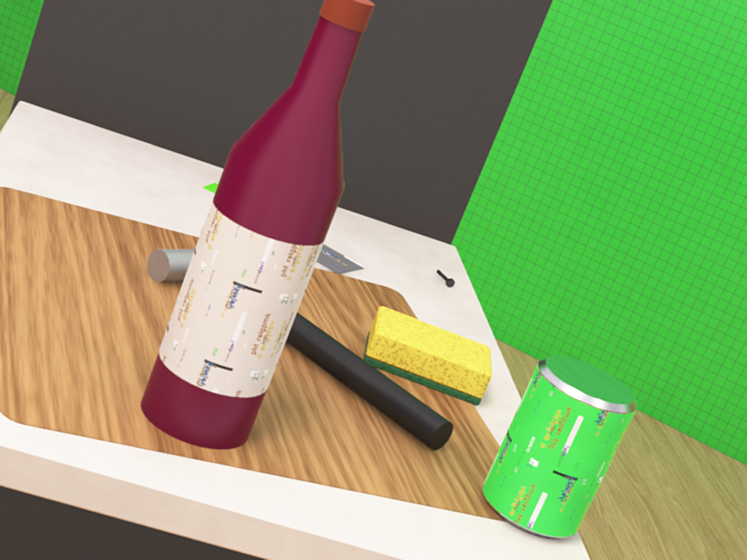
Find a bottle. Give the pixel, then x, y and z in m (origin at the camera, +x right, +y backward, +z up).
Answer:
(257, 249), at (-0.071, -0.863, 0.019)

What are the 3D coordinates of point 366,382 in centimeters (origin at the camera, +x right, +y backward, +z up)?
(-0.5, -106.2, -7.8)

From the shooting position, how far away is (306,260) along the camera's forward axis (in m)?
0.880

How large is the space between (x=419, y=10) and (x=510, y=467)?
71.7 centimetres

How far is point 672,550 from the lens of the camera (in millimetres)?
2669

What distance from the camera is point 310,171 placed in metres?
0.854

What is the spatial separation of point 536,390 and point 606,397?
0.156 feet

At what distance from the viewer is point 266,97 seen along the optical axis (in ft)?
5.119

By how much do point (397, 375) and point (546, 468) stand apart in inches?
8.88

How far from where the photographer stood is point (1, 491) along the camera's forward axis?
5.593 ft

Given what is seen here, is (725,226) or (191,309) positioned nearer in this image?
(191,309)

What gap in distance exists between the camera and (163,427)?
35.73 inches

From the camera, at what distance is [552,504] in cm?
95.7

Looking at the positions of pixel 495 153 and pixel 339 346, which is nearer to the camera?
pixel 339 346

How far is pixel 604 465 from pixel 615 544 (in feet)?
5.597

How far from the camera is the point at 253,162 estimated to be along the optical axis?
854 mm

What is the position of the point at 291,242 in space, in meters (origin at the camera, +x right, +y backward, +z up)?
(-0.051, -0.865, 0.023)

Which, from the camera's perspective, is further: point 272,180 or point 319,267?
point 319,267

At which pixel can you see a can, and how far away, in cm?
(559, 447), 94.4 cm
